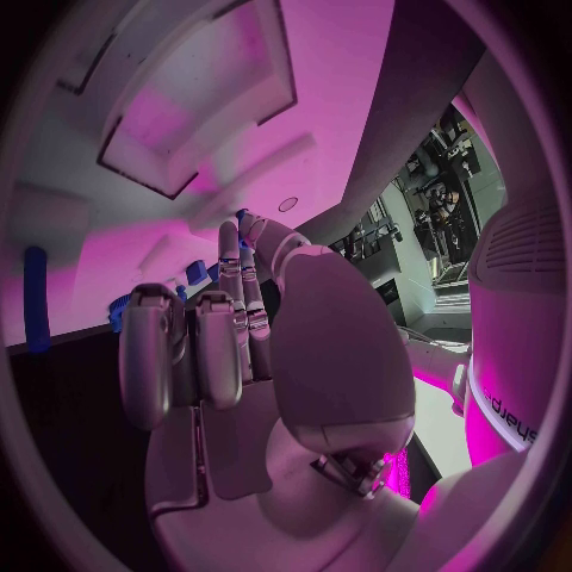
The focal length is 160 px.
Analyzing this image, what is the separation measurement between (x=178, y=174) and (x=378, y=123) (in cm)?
15.8

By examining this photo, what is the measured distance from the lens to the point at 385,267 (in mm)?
1337

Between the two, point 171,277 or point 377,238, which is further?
point 377,238

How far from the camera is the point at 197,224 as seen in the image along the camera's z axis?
113mm

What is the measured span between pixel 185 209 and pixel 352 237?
2.436ft

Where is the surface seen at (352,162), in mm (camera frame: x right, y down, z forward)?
(76, -106, 143)

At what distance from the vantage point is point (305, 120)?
0.08m

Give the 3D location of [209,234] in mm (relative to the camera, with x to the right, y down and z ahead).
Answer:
(-65, -37, 133)

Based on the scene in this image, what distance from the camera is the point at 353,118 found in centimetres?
8.6

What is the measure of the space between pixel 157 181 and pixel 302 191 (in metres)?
0.13

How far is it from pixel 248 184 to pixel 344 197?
0.634 feet

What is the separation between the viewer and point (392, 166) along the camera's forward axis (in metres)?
0.19

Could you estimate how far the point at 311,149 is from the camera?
9.6 cm

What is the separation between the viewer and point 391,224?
3.917ft

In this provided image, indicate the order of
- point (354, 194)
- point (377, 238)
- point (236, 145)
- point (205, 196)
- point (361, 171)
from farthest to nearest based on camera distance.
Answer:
point (377, 238)
point (354, 194)
point (361, 171)
point (205, 196)
point (236, 145)

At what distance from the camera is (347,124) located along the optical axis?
91 millimetres

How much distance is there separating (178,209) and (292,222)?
0.508ft

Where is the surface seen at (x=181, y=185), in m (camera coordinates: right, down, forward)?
(-0.045, -0.036, 0.059)

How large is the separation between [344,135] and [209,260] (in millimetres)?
175

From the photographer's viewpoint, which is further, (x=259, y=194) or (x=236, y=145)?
(x=259, y=194)

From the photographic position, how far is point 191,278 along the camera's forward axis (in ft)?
0.53

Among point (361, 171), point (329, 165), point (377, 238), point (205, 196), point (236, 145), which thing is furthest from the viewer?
point (377, 238)

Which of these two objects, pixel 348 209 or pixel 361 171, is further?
pixel 348 209
